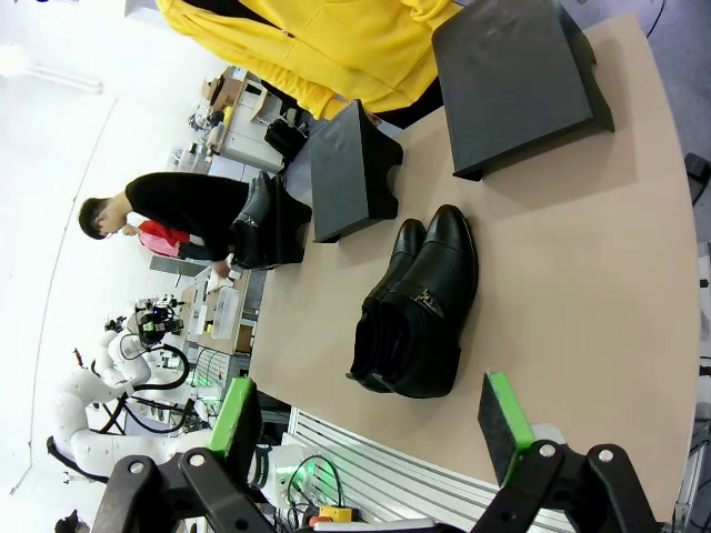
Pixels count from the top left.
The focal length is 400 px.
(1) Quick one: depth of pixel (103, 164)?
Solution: The depth is 4.17 meters.
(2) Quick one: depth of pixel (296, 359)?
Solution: The depth is 0.95 meters.
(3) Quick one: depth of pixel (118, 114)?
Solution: The depth is 4.17 meters.
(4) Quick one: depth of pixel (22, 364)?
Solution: The depth is 3.60 meters.
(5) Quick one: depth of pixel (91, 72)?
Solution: The depth is 3.60 meters.
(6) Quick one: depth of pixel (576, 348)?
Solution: The depth is 0.38 meters.
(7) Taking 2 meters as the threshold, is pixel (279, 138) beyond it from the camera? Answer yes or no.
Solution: Yes
